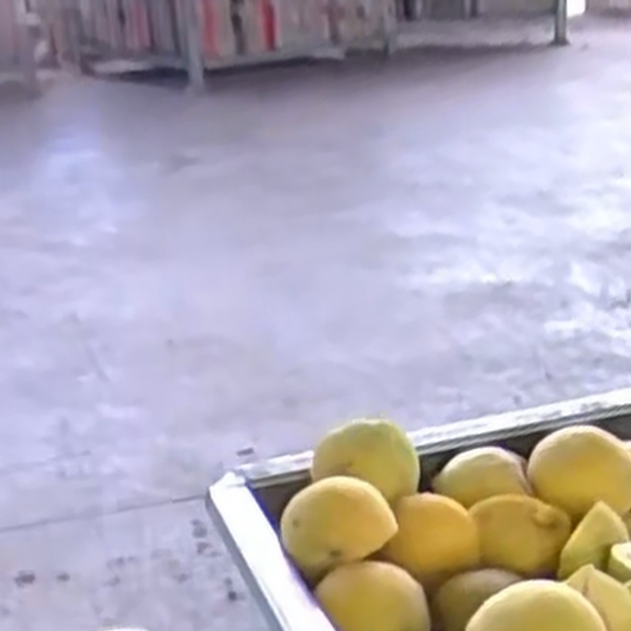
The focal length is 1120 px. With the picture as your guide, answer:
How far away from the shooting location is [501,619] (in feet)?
1.607

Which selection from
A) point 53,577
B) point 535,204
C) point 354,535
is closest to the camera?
point 354,535

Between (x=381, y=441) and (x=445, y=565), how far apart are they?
0.076m

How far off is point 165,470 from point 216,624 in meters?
0.376

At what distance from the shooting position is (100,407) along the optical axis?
5.899ft

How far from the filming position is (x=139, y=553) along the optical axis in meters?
1.395

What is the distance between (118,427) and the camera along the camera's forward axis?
178.1 centimetres

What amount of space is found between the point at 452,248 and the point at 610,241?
357mm

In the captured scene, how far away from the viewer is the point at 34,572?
139.2 cm

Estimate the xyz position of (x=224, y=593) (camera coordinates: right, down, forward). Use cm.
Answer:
(-10.9, 33.4, 132.2)

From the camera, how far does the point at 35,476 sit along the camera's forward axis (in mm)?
1618

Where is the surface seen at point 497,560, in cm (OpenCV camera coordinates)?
(9.7, 13.0, 58.8)

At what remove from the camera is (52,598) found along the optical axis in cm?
135.8

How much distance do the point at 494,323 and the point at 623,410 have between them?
56.11 inches

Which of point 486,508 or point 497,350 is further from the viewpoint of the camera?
point 497,350

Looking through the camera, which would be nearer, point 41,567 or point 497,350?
point 41,567

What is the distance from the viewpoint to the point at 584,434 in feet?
2.095

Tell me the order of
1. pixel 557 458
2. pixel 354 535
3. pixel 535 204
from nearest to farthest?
pixel 354 535
pixel 557 458
pixel 535 204

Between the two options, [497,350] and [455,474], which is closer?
[455,474]

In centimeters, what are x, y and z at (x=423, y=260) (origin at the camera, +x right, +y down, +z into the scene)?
(23.8, -11.9, 248.8)

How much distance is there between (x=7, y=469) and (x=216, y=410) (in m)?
0.403

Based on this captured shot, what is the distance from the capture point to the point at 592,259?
2.371 meters
